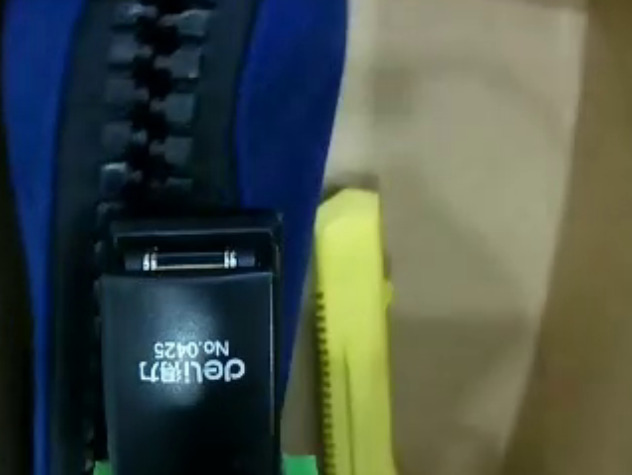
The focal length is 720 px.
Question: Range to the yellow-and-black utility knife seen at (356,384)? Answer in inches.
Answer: approximately 9.4 in

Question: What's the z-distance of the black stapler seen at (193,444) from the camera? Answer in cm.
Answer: approximately 11.1 cm

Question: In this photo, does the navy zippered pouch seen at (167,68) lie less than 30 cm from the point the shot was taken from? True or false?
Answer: true

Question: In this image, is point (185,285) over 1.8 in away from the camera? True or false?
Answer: true

